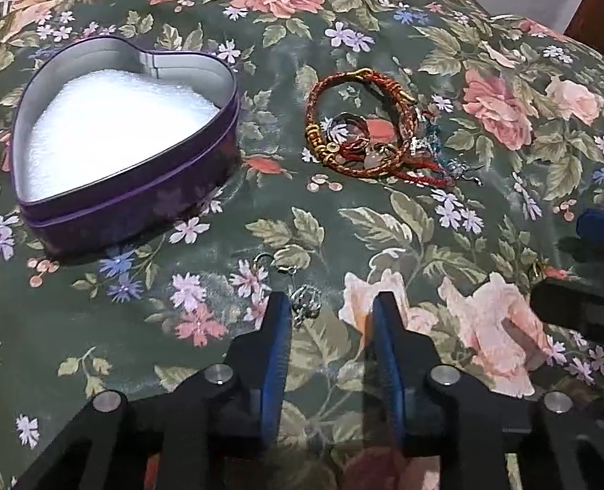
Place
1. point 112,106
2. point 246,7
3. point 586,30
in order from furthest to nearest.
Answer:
1. point 586,30
2. point 246,7
3. point 112,106

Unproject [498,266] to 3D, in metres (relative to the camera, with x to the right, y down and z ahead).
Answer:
(0.089, 0.011, 0.154)

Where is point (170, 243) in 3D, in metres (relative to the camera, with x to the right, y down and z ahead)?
(-0.050, 0.000, 0.138)

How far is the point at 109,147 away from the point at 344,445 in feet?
0.45

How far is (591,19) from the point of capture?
1316mm

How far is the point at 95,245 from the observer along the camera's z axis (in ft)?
0.42

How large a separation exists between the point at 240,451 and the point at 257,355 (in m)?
0.03

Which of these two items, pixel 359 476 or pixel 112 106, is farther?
pixel 112 106

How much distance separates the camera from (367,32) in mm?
197

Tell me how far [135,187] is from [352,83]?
5.09 inches

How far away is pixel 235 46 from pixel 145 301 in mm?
146

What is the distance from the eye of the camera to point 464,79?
0.20 metres

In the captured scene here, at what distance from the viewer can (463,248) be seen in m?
0.15

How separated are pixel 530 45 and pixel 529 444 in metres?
0.31

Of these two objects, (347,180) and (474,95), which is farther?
(474,95)

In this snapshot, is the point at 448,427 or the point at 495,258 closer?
the point at 448,427

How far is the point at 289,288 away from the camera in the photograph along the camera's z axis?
0.14m

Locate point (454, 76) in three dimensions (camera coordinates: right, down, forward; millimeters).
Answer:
(95, -105, 203)

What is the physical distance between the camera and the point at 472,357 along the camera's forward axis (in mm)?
127

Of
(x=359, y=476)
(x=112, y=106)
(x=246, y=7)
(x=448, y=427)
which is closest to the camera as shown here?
(x=448, y=427)

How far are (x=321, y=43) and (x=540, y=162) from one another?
0.15 meters

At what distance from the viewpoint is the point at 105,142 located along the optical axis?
0.13 meters

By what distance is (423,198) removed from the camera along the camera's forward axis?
0.16m
